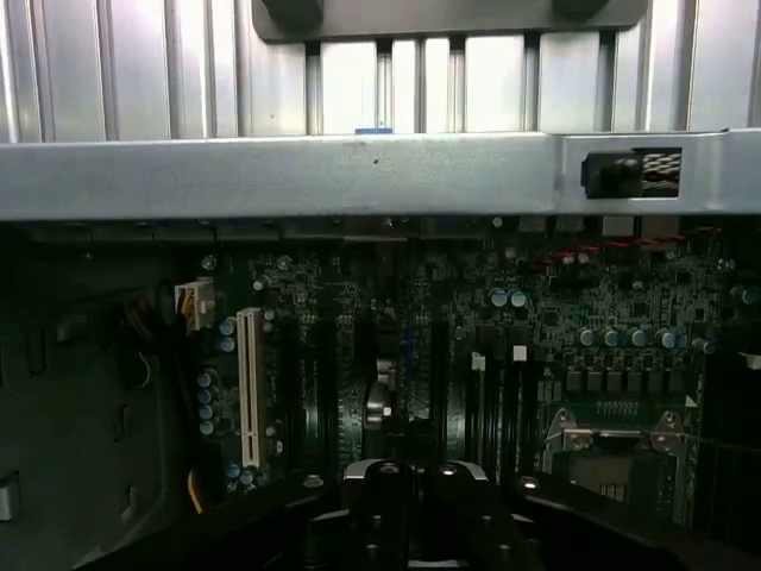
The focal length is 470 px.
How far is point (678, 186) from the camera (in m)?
0.095
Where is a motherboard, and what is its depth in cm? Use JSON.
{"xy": [521, 345], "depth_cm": 23.2}
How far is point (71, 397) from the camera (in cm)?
17.7
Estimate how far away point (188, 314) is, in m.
0.230
